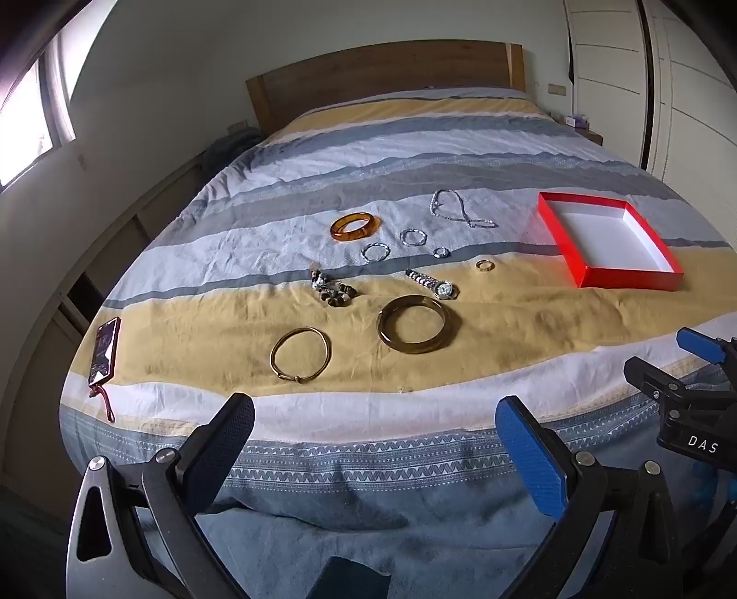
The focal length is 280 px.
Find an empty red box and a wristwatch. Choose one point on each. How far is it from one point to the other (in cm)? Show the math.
Empty red box: at (604, 240), depth: about 34.2 cm
Wristwatch: at (433, 284), depth: about 33.7 cm
Difference in the image plane: about 31.8 cm
Depth difference = 34.2 - 33.7 = 0.5 cm
Total distance = sqrt(difference in the image plane^2 + depth difference^2) = sqrt(31.8^2 + 0.5^2) = 31.8 cm
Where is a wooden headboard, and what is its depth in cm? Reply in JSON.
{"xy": [387, 79], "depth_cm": 134.5}
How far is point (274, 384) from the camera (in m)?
0.28
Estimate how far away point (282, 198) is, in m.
0.63
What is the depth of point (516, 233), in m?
0.38
